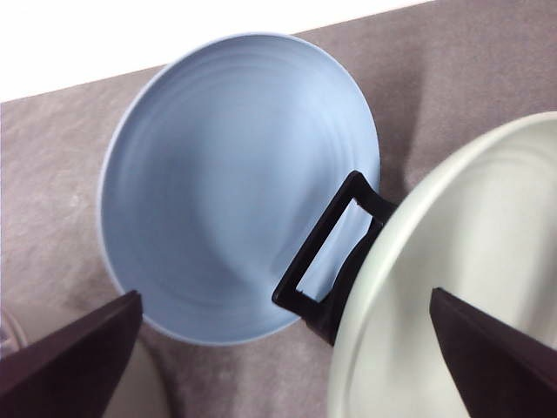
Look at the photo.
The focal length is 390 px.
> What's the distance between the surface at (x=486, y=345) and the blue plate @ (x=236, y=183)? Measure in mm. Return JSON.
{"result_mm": 198}
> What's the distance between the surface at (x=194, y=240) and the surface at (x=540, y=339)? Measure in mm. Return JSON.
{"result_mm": 210}
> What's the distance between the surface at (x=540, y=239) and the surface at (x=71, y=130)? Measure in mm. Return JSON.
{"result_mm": 595}
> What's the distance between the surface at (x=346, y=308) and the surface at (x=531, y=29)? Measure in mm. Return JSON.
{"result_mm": 335}
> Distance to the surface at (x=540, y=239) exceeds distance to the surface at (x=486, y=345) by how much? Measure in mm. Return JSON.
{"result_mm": 115}
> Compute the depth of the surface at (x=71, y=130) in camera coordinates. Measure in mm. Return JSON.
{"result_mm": 578}
